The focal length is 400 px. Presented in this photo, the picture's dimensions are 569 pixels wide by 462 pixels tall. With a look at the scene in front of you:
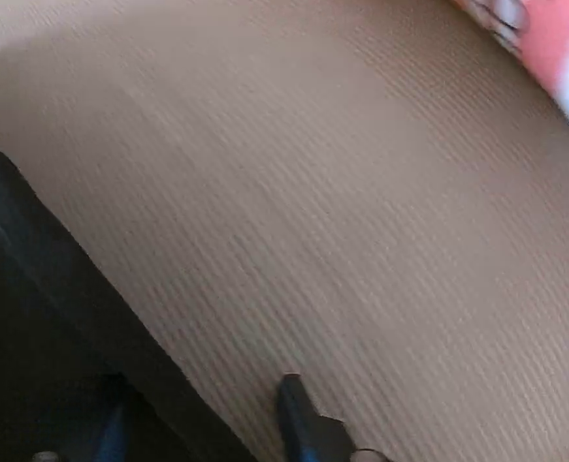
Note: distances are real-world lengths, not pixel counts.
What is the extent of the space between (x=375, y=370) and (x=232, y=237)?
0.06 m

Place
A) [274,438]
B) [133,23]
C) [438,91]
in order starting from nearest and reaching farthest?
[274,438] → [438,91] → [133,23]

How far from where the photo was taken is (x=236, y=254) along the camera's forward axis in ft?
0.43

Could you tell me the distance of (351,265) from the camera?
126 millimetres

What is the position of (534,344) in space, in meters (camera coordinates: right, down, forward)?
(0.086, 0.034, 0.114)

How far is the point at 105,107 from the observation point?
15.4cm

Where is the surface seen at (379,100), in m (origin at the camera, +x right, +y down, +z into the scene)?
(0.037, -0.049, 0.143)

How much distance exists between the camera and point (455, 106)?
0.14 m

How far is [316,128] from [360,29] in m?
0.06

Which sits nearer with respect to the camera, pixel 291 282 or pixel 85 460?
pixel 85 460

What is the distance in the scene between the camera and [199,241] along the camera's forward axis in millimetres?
132

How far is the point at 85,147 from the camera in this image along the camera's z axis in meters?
0.15

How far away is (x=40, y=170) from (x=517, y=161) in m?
0.19

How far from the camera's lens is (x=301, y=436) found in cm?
8.8

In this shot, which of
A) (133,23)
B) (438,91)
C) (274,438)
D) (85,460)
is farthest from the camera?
(133,23)

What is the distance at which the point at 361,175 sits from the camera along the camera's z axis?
13.5 centimetres

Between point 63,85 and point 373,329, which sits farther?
point 63,85

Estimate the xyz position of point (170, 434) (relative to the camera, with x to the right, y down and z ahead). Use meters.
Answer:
(-0.034, 0.063, 0.110)

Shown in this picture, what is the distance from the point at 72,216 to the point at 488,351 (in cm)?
15.7

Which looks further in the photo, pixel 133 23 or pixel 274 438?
pixel 133 23

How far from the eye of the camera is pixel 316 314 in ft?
0.40

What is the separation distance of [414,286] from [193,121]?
9.8cm

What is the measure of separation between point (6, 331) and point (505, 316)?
178 mm
